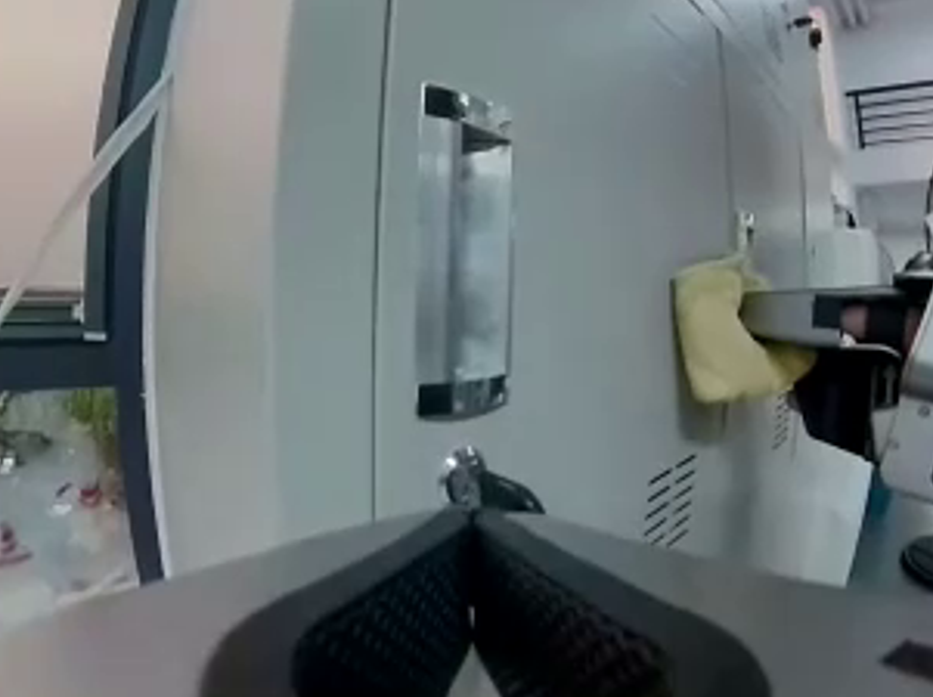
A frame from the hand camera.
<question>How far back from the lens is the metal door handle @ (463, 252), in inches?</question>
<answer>6.1 in</answer>
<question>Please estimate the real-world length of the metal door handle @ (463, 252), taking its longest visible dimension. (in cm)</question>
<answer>10.9 cm</answer>
